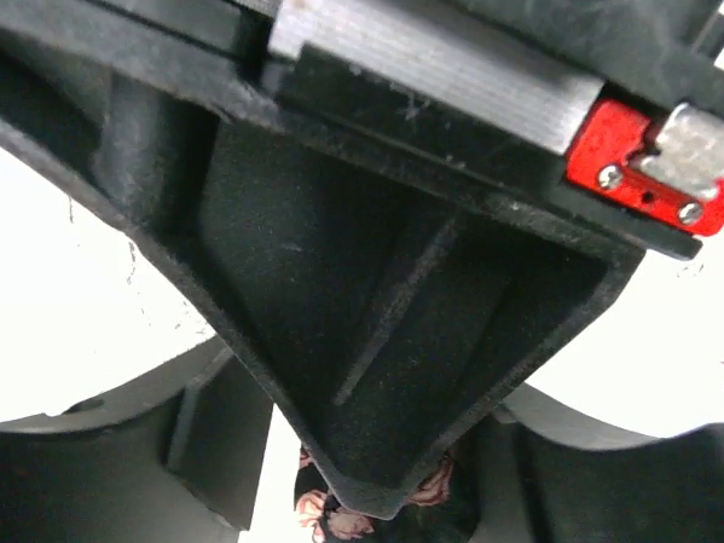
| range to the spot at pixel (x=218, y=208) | 7 centimeters. |
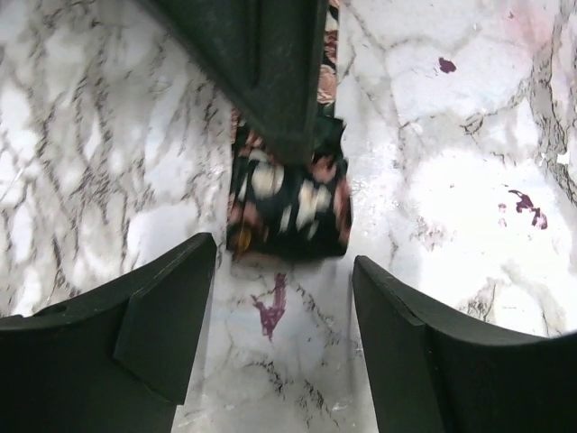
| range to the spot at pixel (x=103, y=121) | 16 centimeters. |
